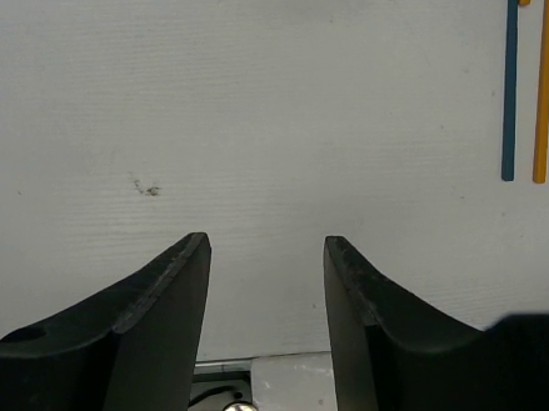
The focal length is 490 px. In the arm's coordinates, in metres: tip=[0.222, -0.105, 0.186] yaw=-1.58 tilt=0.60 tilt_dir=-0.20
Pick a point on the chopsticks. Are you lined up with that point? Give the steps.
Chopsticks: at (509, 31)
Where the gripper would land, going straight down: (240, 137)
Offset right in the image: about 0.170 m
Offset up in the image: about 0.066 m
Image right, in the arm's axes = (cos(yaw), sin(yaw)) = (cos(-1.58), sin(-1.58)) = (-0.009, -1.000)
Image up, in the arm's axes = (-sin(yaw), cos(yaw)) = (1.000, -0.009)
Move = offset right * image right + offset up * image up = 0.170 * (-0.009, -1.000) + 0.066 * (1.000, -0.009) = (0.064, -0.171) m
Goal = tip + move = (0.222, -0.105) + (0.064, -0.171) = (0.286, -0.276) m
Length of the move = sqrt(0.064^2 + (-0.171)^2) = 0.183 m
Lined up (within 0.02 m)? 0.183 >= 0.02, so no
